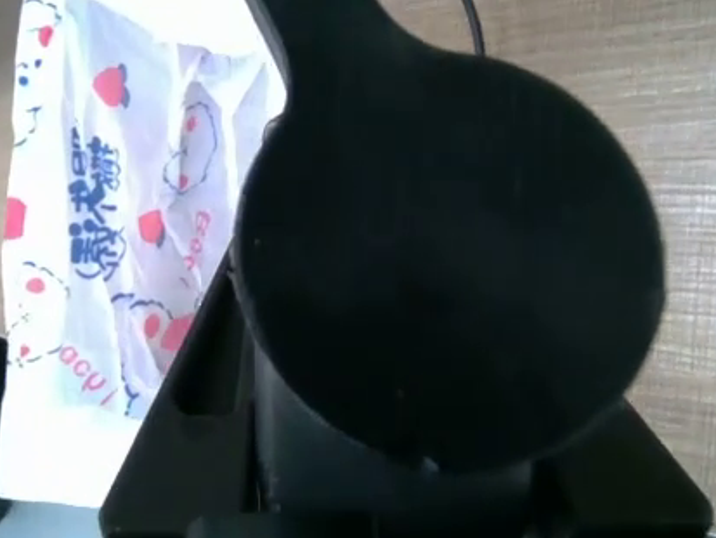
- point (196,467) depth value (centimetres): 7
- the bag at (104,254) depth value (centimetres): 38
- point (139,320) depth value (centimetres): 39
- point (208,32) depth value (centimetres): 37
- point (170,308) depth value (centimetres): 38
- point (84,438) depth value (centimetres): 33
